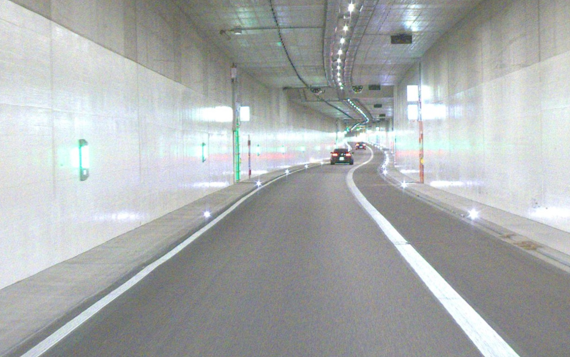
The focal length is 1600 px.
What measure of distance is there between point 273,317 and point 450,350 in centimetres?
236

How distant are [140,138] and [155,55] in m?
3.26

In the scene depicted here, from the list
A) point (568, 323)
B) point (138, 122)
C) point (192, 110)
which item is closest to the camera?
point (568, 323)

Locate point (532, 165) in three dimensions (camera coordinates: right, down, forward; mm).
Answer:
(5183, -274, 33471)

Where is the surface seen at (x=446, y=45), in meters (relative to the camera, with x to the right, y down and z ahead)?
(5.68, -4.64, 56.18)

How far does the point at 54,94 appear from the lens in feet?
63.2

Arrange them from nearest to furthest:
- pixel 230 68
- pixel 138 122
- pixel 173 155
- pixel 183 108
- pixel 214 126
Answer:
pixel 138 122 → pixel 173 155 → pixel 183 108 → pixel 214 126 → pixel 230 68

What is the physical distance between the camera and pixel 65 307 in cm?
1446

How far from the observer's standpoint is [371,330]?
1308cm

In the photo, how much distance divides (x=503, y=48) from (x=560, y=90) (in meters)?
9.59

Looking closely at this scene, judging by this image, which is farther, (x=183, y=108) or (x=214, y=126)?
(x=214, y=126)

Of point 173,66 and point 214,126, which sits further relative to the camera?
point 214,126

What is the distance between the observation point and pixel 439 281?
57.6 feet

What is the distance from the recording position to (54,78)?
19093 mm

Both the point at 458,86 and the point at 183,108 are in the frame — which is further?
the point at 458,86

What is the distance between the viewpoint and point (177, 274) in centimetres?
1857

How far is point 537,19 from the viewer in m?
32.1

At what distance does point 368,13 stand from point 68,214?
24.1 m

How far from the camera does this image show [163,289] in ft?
54.1

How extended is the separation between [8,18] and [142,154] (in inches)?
464

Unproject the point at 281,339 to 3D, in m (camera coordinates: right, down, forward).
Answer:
(-0.03, 1.23, 12.39)

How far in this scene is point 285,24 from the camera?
4676cm

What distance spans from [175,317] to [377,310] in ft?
6.09
